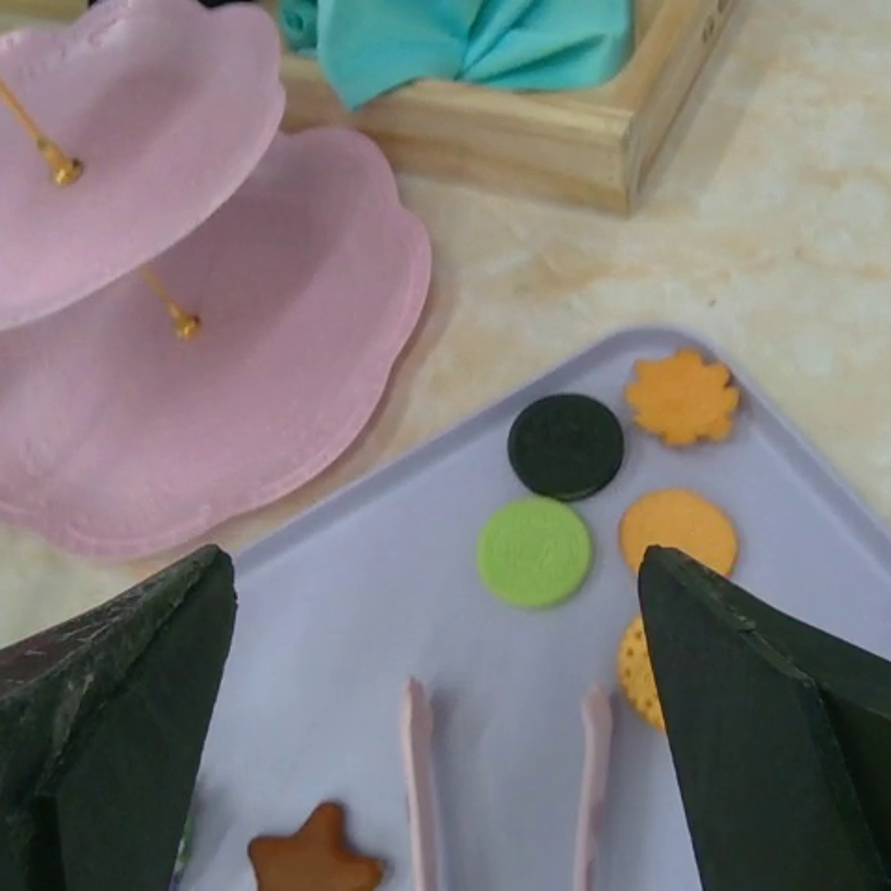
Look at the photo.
[request] If the photo is trimmed a little at a time from the top, which of the brown star or the green round at (535, 550) gets cut off first?
[reply] The green round
[request] Which direction, right or left, in the image should the green round at (535, 550) be carried to place it onto the brown star?
[reply] Left
[request] If a reach ended at the brown star instead of the black round at (565, 446), which way must the arm go to fix it, left or right?
[reply] Right
